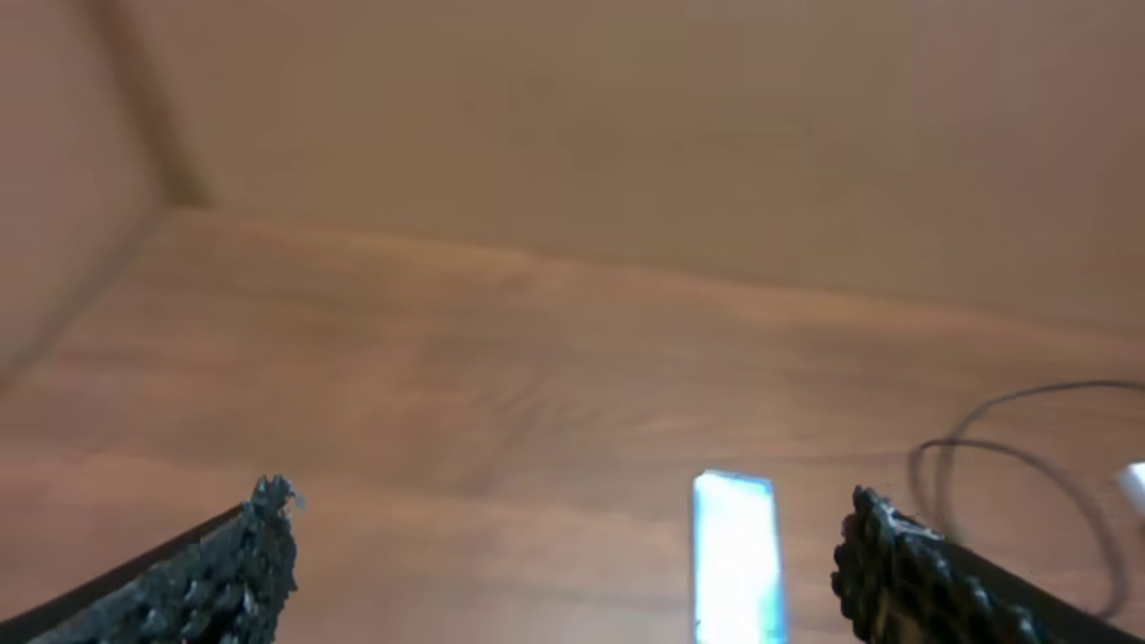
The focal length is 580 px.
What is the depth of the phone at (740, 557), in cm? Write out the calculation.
Actual size ≈ 8.3 cm
Edge pixels: (693, 557), (779, 557)
Size in pixels = 779 - 693 = 86 px
Distance from the camera = focal length * actual size / size in pixels = 580 * 8.3 / 86 = 56.0 cm
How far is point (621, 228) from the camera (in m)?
0.781
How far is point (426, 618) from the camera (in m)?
0.481
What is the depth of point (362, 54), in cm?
64.1
